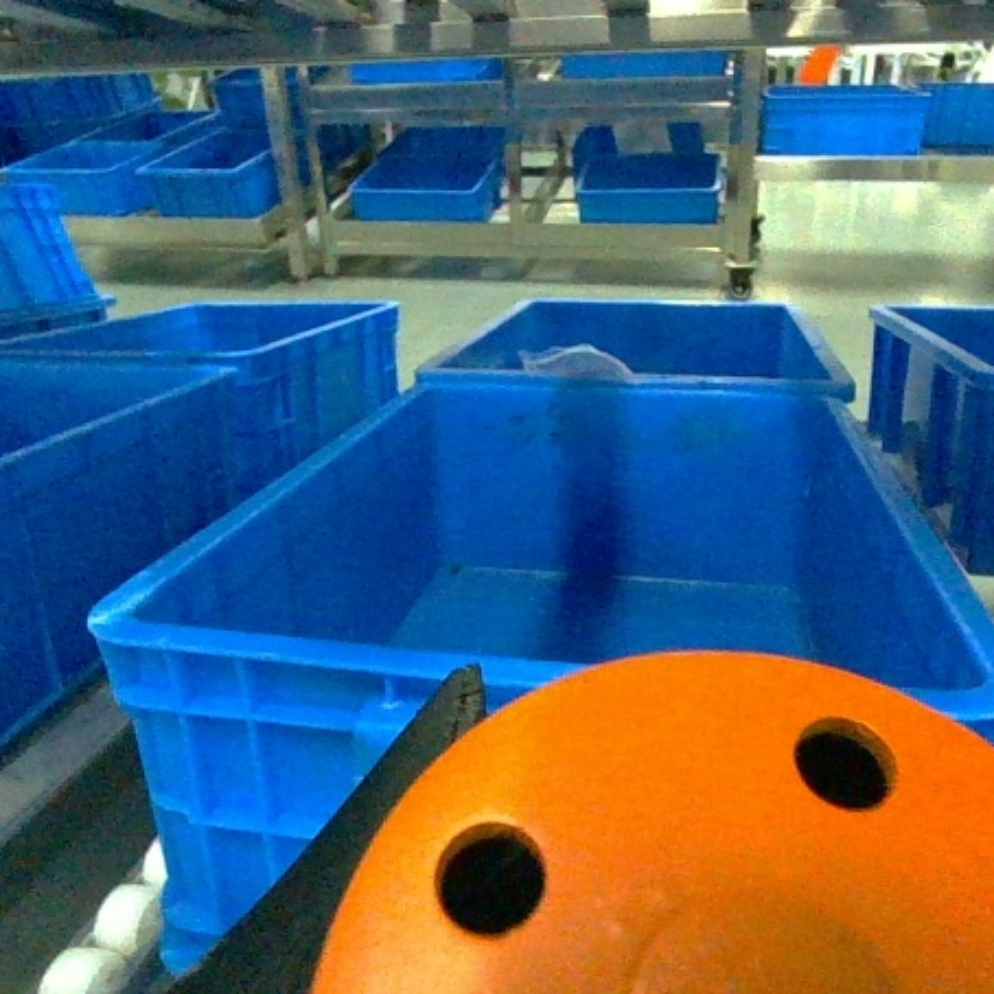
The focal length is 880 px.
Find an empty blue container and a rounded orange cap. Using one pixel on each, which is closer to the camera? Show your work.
Empty blue container: pixel (268, 646), depth ≈ 29.3 cm
Rounded orange cap: pixel (747, 844), depth ≈ 6.6 cm
Depths: 6.6 < 29.3
Answer: rounded orange cap
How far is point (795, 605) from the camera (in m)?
0.666
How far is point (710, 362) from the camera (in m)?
1.089
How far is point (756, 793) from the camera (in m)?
0.070
